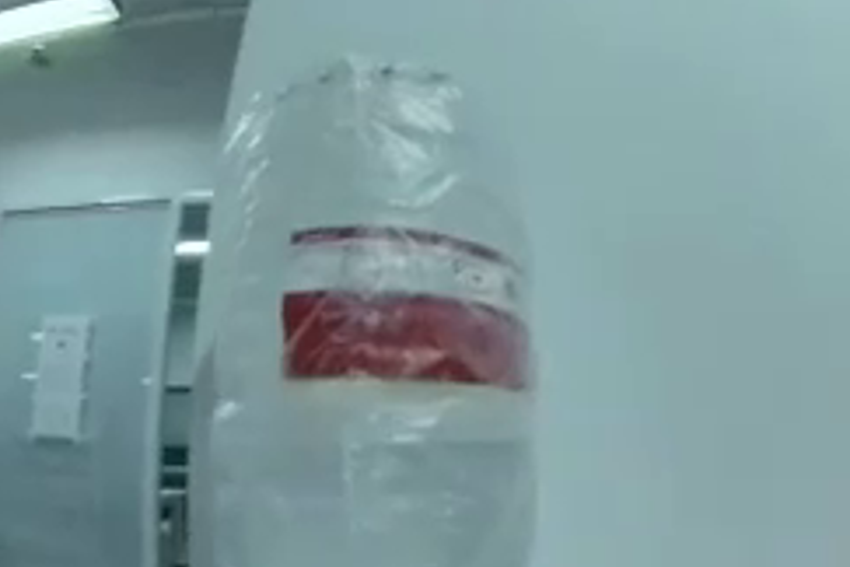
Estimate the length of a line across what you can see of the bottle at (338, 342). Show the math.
True size ≈ 21.1 cm
Edge pixels: (213, 349), (527, 333)
Size in the image = √((527 − 213)² + (349 − 333)²) = 314 px
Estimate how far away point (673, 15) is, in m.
0.703
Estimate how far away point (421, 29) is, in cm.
66.3
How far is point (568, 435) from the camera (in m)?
0.566
